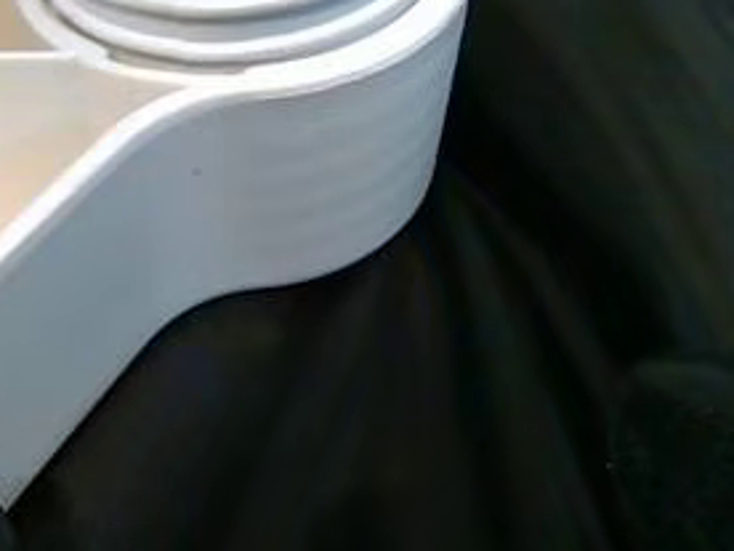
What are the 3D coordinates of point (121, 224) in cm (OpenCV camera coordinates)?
(-2.7, -0.6, 11.8)

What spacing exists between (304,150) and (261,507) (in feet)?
0.141

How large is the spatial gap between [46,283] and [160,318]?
34 millimetres

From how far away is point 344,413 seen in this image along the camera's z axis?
0.458 ft

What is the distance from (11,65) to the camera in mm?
124

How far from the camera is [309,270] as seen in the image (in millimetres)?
150

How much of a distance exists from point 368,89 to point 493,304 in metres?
0.043

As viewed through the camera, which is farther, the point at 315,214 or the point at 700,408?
the point at 315,214

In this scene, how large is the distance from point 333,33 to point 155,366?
0.049m

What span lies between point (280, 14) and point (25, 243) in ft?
0.125

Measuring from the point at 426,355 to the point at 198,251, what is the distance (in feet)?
0.113

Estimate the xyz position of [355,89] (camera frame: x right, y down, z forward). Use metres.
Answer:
(-0.002, -0.021, 0.124)

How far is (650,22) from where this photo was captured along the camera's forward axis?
192mm

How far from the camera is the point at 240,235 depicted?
0.139 m

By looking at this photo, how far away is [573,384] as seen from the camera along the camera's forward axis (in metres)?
0.147

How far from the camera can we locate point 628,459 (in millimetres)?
100

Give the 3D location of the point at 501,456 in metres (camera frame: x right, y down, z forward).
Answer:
(0.016, 0.023, 0.138)

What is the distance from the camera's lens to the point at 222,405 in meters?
0.137

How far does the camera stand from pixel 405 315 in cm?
15.3
